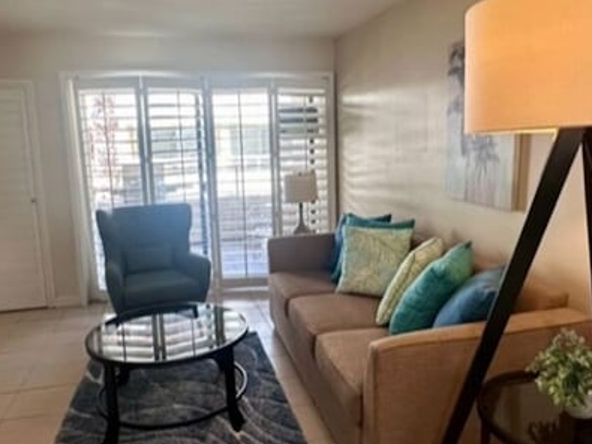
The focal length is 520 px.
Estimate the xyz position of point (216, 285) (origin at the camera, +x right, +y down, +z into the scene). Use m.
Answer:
(-0.74, 0.59, 4.88)

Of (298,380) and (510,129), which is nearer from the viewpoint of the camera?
(510,129)

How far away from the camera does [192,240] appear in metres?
4.78

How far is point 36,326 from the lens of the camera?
4115 mm

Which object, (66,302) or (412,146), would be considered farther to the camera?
(66,302)

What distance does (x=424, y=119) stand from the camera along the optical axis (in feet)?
10.7

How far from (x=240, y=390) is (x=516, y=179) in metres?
1.79

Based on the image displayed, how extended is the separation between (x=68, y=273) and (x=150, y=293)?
1.47 metres

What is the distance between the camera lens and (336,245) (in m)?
3.61

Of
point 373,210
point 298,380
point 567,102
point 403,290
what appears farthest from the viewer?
point 373,210

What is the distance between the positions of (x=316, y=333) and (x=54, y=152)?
3.02m

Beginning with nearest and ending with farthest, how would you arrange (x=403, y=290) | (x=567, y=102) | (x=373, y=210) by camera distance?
(x=567, y=102) < (x=403, y=290) < (x=373, y=210)

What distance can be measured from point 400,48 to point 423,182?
939 millimetres

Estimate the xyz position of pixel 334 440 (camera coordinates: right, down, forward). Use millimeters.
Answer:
(175, 979, 2366)

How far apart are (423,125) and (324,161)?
1.73 meters

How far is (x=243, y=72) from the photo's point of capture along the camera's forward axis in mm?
4629

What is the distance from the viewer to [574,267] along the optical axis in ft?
7.18

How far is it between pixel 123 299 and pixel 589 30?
309 cm

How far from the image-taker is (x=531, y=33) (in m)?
1.24

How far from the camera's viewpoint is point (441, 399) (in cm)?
188

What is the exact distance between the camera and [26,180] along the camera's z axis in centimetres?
438

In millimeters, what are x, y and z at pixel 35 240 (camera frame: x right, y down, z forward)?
(-2225, 159, 4469)
